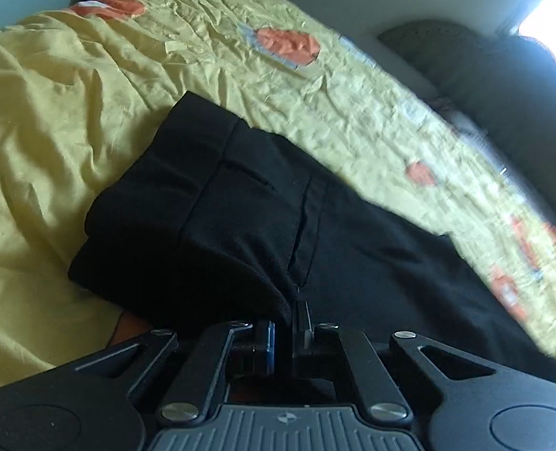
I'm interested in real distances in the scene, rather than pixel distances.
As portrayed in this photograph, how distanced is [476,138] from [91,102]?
1.26 meters

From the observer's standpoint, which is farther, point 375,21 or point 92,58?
point 375,21

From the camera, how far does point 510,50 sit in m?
1.14

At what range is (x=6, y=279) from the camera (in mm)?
116

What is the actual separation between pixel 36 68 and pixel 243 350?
221mm

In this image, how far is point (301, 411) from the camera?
0.06 m

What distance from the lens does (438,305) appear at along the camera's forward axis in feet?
0.79

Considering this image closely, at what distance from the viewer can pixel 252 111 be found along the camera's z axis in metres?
0.30

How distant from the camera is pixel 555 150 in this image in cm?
130.3

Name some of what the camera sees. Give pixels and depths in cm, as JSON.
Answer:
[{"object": "yellow bedspread", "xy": [4, 145], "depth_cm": 14.0}]

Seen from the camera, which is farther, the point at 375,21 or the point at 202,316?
the point at 375,21

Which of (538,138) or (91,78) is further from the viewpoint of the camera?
(538,138)

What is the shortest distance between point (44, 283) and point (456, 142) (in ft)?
2.64

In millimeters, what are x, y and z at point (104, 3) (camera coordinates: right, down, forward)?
(-179, -227, 277)

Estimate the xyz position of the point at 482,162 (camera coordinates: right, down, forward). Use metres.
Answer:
(0.515, -0.160, 0.779)

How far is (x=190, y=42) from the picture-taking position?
0.31m

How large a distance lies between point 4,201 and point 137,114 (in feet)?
0.37

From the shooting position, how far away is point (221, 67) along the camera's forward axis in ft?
1.03
